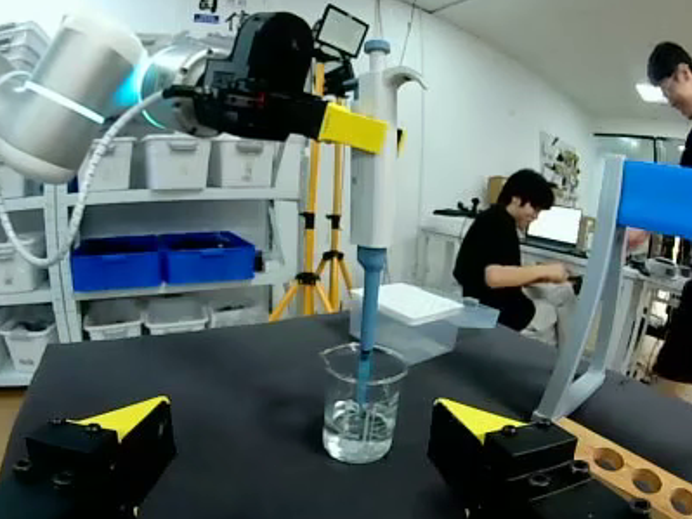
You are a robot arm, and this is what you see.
What depth would a depth sensor at the camera report for the spot at column 111, row 282?
=> 133 cm, roughly.
For this image, determine the depth of the spot at column 463, row 118.
=> It's roughly 300 cm from the lens.
Tell me the distance from the viewpoint to the spot at column 58, row 164.
=> The camera is 25 cm from the spot at column 58, row 164.
the depth at the spot at column 184, row 170?
=> Estimated at 140 cm.
For my depth test, please say which of the spot at column 214, row 106 and the spot at column 262, row 318 is the farther object.
=> The spot at column 262, row 318 is farther.
